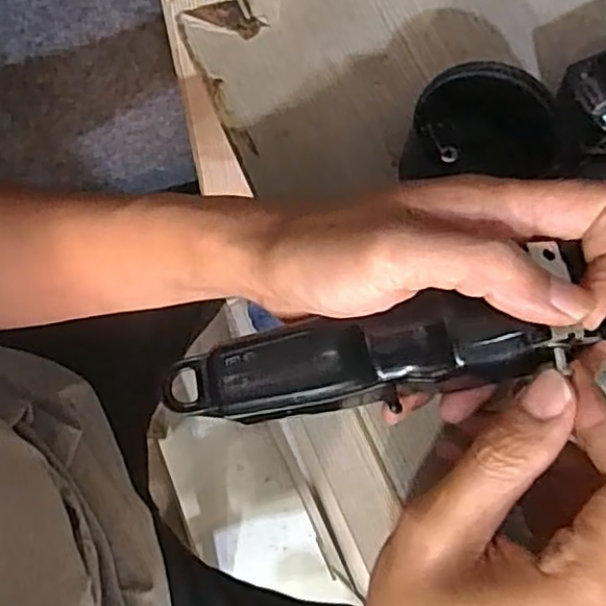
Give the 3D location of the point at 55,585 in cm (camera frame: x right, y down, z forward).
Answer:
(-14.6, 16.7, 39.7)

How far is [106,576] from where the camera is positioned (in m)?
0.519

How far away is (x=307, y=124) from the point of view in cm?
34.3

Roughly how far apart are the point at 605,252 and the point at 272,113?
171 millimetres

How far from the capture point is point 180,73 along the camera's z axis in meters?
0.406

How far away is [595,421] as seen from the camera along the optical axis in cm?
23.1

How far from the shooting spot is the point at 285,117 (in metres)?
0.344

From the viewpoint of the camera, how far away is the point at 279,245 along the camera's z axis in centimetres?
25.7

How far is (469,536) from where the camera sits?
0.233m

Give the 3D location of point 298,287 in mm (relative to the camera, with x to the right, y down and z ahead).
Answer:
(-2, -6, 253)

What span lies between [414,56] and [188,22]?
11.7 centimetres

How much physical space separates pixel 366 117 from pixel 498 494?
0.193 meters

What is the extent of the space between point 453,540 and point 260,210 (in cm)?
14.1

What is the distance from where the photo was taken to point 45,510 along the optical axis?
1.381ft

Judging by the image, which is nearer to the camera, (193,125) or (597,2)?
(597,2)

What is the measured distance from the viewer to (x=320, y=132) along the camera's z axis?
0.342 meters

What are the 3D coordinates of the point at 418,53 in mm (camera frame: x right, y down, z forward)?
(57, -126, 357)

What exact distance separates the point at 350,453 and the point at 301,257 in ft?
1.132

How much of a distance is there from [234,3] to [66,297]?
0.177m
